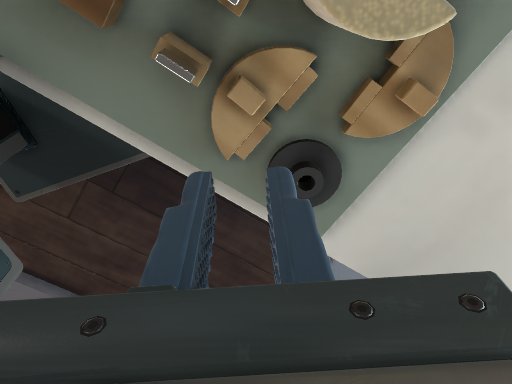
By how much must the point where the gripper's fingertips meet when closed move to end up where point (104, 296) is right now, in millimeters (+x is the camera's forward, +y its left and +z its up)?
(-87, 24, -23)

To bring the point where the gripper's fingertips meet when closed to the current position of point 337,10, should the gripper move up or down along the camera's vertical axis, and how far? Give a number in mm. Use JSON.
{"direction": "up", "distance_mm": 117}

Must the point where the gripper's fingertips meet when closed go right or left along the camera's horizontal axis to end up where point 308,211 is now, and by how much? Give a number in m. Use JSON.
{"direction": "right", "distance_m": 0.024}

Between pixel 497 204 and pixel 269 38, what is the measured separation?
1.083ft

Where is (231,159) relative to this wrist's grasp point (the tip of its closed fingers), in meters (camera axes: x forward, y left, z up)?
(0.229, 0.019, 0.033)

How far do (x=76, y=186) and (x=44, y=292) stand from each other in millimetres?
471

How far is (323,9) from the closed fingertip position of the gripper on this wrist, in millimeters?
157

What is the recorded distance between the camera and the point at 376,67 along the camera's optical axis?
351 millimetres

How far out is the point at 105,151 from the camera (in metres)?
0.93

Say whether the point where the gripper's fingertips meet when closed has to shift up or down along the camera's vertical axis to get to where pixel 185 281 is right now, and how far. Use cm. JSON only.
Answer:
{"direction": "down", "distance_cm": 2.5}

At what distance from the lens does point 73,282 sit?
1451mm

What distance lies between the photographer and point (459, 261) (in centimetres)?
48.0

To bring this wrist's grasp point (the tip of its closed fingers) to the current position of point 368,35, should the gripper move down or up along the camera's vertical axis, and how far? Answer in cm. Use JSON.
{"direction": "up", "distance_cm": 10.4}

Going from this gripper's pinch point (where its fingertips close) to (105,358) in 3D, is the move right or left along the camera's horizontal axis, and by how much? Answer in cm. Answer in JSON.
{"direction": "left", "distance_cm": 1.9}

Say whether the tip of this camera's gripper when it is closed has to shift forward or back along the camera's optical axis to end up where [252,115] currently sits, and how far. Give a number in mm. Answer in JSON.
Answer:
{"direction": "forward", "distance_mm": 191}

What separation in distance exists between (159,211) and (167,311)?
1276mm

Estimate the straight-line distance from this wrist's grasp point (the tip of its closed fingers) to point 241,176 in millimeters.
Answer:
240

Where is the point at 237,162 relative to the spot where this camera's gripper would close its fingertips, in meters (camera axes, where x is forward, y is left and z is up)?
(0.231, 0.013, 0.030)

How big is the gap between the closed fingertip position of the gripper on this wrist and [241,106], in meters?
0.18

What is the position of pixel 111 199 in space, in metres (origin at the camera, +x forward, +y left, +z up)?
(1.278, 0.497, -0.026)
